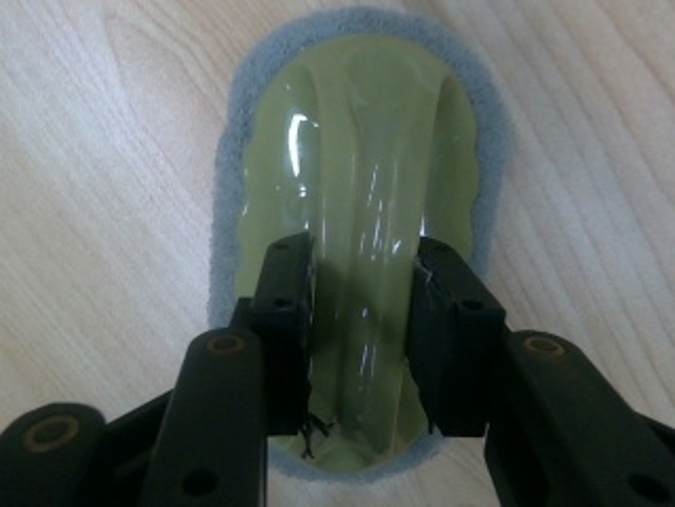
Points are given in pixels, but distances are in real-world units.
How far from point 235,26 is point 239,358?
0.110m

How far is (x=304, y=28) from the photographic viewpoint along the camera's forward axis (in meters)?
0.122

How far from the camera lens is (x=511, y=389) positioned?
6.9 cm

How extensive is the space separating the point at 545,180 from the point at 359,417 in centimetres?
10.1

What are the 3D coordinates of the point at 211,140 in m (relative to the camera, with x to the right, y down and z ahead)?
(-0.040, -0.036, 0.142)

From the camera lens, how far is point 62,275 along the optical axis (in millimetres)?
148

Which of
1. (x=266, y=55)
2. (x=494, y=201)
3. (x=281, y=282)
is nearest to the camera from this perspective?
(x=281, y=282)

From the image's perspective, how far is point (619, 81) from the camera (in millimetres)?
146

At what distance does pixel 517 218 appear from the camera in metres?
0.153

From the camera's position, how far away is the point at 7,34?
0.134 m

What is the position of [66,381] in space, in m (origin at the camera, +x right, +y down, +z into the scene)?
(-0.095, 0.045, 0.155)

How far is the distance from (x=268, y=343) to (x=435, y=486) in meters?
0.127

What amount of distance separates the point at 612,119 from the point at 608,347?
0.251 ft

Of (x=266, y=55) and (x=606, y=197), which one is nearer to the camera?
(x=266, y=55)

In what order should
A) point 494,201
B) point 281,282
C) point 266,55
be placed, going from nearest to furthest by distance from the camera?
point 281,282
point 266,55
point 494,201

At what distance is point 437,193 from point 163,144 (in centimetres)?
8.8

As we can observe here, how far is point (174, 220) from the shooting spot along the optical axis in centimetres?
14.7

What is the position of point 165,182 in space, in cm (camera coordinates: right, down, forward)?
(-5.5, -2.3, 14.4)

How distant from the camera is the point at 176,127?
141mm

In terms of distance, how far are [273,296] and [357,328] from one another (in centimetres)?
2.2

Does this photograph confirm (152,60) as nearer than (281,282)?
No

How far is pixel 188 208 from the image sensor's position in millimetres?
146

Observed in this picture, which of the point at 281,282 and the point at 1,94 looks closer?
the point at 281,282
